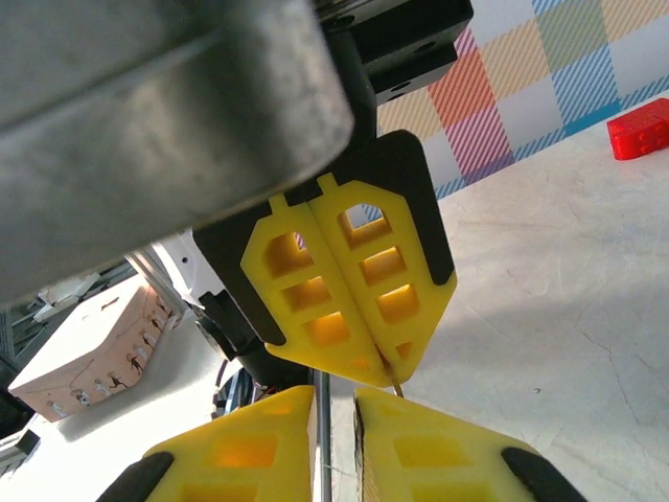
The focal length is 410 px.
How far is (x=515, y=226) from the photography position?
0.483m

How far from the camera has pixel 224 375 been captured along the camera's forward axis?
0.517 m

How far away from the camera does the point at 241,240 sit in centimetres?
9.0

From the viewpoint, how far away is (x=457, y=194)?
618 mm

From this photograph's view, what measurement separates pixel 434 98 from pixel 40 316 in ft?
4.000

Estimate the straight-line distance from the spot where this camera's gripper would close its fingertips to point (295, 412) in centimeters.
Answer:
1.9

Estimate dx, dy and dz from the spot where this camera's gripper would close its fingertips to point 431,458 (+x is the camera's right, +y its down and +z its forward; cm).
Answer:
(1.7, 0.2, -2.0)

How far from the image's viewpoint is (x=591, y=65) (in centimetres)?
61.7

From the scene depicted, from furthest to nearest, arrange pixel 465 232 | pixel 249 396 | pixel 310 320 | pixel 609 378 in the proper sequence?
pixel 465 232 → pixel 249 396 → pixel 609 378 → pixel 310 320

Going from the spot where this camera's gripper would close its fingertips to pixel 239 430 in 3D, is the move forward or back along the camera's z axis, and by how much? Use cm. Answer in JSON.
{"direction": "back", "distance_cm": 2.2}

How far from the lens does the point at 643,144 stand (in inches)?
18.20

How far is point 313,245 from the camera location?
0.299 feet

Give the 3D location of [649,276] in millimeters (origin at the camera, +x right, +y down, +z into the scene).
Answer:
(265, 20, 337)

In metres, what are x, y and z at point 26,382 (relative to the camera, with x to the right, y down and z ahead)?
(-0.451, 0.193, 0.605)

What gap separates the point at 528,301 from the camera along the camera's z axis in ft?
1.246

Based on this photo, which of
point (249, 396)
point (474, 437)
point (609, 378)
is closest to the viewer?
point (474, 437)

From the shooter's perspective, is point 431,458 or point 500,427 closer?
point 431,458

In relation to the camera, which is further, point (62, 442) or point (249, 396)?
point (62, 442)

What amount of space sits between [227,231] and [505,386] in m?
0.303

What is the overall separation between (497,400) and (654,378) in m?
0.103

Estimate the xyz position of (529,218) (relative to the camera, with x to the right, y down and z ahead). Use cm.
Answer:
(23.6, -4.1, 48.3)

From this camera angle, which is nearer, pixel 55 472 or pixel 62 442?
pixel 55 472

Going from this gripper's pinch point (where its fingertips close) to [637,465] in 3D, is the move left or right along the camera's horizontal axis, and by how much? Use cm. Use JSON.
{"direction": "right", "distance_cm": 17.9}

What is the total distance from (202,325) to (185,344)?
1.009ft

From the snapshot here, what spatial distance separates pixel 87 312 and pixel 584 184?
81.8 cm

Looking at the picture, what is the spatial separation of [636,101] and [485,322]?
522 millimetres

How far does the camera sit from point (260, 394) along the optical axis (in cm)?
44.2
